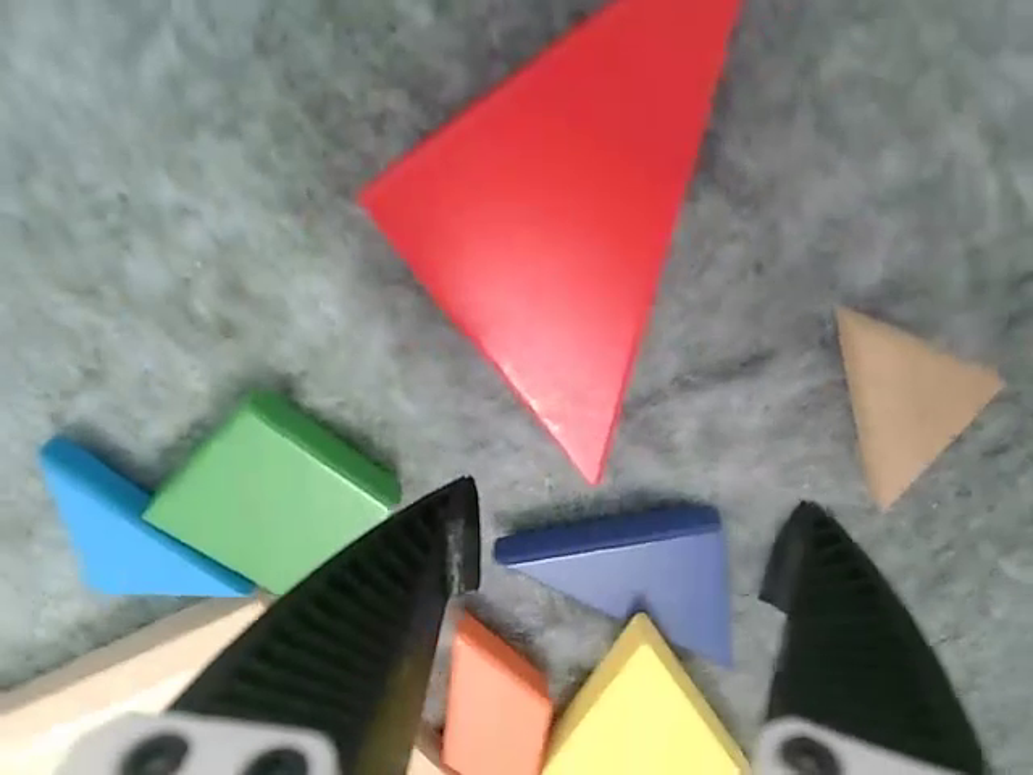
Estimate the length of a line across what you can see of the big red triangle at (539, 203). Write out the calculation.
Physical size: about 4.5 cm
Edges: (397, 161), (671, 243)
Size in pixels = sqrt((671 - 397)^2 + (243 - 161)^2) = 286 px
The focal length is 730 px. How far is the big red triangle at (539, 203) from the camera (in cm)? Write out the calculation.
Depth = focal length * physical size / size in pixels = 730 * 4.5 / 286 = 11.5 cm
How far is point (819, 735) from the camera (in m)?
0.073
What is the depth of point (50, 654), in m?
0.175
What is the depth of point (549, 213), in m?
0.114
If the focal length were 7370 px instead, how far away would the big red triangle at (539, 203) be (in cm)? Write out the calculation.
Depth = focal length * physical size / size in pixels = 7370 * 4.5 / 286 = 116.0 cm
